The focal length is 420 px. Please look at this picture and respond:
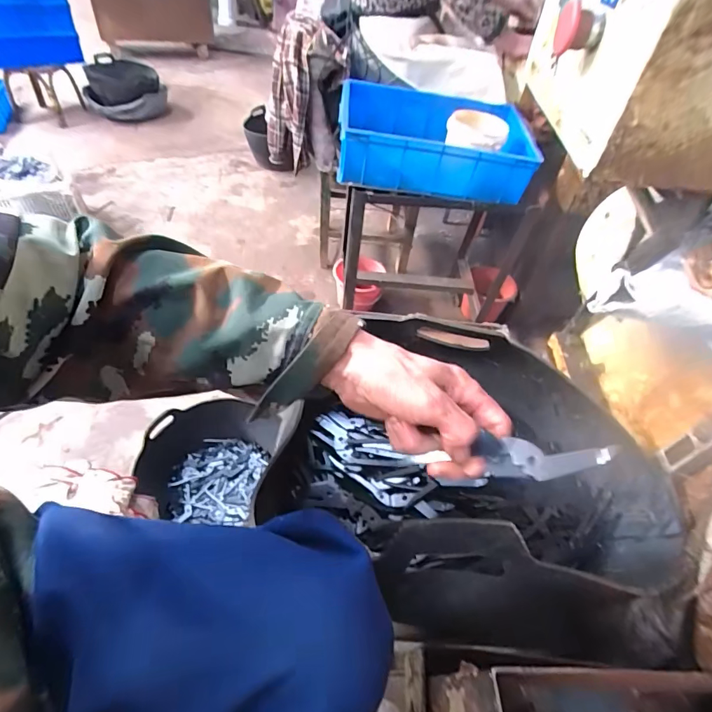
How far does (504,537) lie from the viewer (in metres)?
0.373

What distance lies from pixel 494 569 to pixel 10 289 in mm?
414

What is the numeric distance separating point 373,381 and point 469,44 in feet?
4.988

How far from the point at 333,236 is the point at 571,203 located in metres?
0.942

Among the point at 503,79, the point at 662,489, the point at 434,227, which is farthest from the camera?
the point at 434,227

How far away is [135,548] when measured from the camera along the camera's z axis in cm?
28.4

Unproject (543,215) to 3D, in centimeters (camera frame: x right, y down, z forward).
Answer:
(67.7, -50.9, 153.2)

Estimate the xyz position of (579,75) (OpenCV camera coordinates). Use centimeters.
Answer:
(20.3, -25.5, 38.5)

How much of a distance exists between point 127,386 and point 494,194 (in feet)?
3.696

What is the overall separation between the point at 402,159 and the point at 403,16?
1.687ft

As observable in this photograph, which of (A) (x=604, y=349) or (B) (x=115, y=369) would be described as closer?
(B) (x=115, y=369)

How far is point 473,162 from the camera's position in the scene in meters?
1.108

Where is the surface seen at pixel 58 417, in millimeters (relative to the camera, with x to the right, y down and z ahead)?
(-970, 202, 1379)

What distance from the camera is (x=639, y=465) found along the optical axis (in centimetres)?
49.2

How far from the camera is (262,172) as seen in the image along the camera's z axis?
256.5 cm

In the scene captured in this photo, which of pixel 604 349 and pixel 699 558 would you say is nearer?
pixel 699 558

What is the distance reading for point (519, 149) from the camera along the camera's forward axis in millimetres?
1169

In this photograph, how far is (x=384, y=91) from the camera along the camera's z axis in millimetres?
1250

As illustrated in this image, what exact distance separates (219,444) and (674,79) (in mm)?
1228

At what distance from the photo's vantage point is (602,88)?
0.392 metres

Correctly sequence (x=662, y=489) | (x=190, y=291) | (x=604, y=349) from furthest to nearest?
(x=604, y=349)
(x=662, y=489)
(x=190, y=291)

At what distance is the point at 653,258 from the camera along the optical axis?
1.732ft

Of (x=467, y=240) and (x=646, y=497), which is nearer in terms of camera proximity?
(x=646, y=497)
